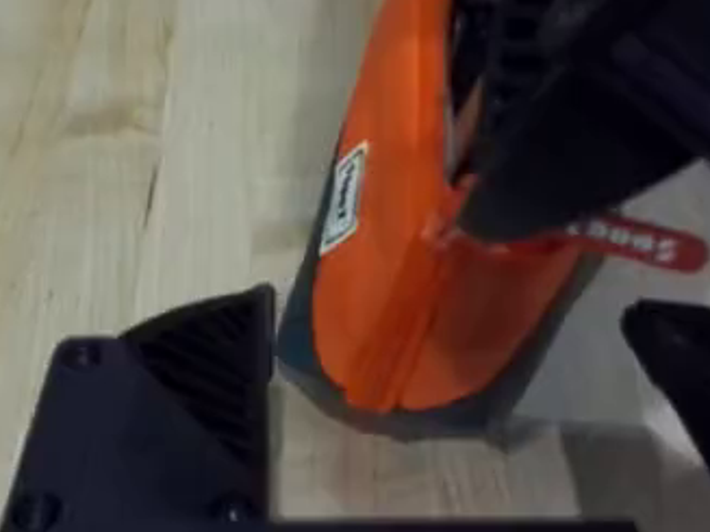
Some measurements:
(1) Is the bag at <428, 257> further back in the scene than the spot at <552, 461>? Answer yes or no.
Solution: no
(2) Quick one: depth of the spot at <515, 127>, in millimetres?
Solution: Its depth is about 140 mm.
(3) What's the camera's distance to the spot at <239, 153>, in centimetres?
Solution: The camera is 33 cm from the spot at <239, 153>.
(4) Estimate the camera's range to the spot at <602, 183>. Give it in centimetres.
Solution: Somewhere near 14 cm.
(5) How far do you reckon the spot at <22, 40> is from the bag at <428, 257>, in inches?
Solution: They're about 10 in apart.
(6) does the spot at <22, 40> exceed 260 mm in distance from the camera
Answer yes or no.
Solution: yes
